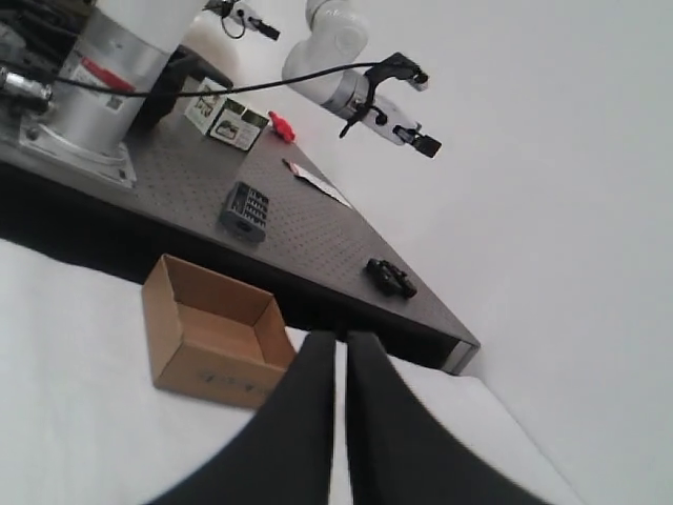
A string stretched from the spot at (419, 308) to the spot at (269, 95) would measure 1.458 metres.
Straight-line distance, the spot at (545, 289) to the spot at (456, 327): 0.182 metres.
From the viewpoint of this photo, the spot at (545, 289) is 0.973 metres away.
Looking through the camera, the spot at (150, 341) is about 0.492 metres away.
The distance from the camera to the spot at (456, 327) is 1.038 metres.
